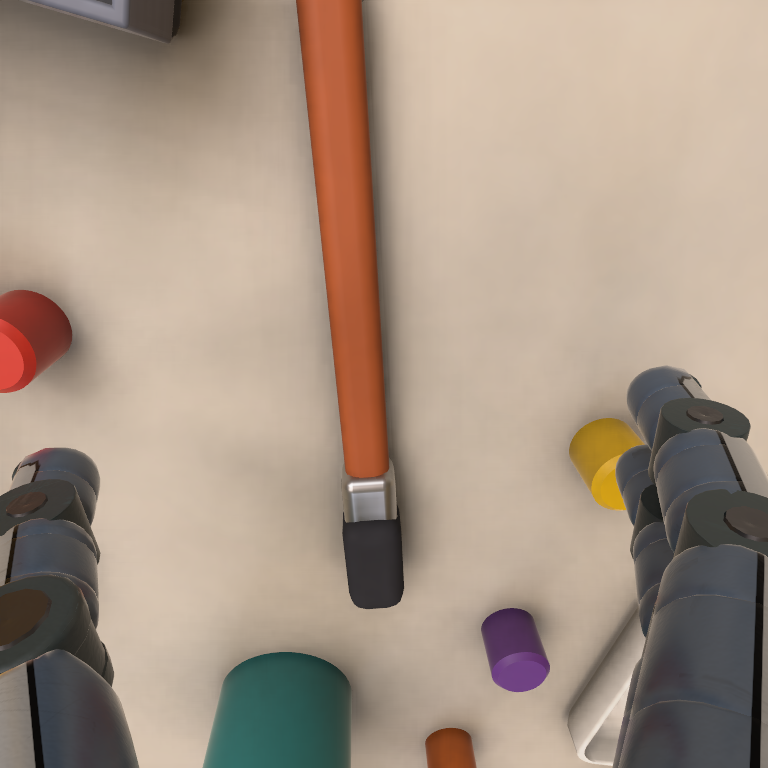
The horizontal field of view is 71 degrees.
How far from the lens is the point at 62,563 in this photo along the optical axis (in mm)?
83

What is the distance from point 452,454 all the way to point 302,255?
8.1 cm

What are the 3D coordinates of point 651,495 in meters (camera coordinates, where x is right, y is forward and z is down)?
(0.052, 0.104, 0.021)

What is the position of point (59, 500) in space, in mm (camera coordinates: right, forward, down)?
(-57, 95, 21)

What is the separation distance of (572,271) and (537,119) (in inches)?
1.64

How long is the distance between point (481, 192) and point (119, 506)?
154 mm

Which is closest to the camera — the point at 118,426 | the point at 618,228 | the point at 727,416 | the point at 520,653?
the point at 727,416

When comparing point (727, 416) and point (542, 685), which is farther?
point (542, 685)

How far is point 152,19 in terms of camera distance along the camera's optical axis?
105 millimetres

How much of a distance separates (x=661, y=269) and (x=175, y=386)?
0.147 meters

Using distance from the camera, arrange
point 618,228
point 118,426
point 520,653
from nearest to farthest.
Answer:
point 618,228, point 118,426, point 520,653

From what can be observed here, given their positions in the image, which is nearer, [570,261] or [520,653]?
[570,261]

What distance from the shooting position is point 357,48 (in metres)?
0.117

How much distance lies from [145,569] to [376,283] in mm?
139

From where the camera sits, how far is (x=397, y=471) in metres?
0.183

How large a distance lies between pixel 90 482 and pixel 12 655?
4.7 centimetres

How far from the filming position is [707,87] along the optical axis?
0.440 ft

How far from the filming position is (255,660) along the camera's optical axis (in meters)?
0.220

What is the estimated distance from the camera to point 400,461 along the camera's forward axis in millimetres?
181

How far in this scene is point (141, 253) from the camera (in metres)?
0.147

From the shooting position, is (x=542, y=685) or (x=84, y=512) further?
(x=542, y=685)

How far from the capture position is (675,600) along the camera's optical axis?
0.201 feet

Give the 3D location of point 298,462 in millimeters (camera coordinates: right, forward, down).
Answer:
(-28, 179, 26)
